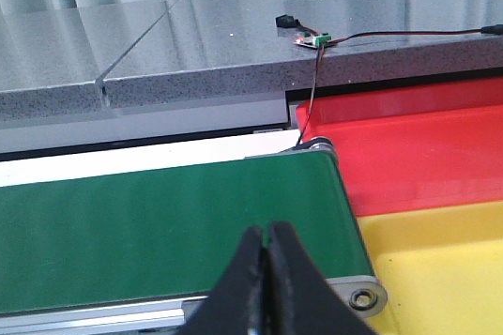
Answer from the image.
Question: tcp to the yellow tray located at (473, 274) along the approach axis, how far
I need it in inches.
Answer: 7.4 inches.

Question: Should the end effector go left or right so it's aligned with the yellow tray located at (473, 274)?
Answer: Right.

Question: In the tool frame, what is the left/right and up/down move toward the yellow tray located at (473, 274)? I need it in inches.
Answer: Right: 5.9 inches, down: 5.7 inches.

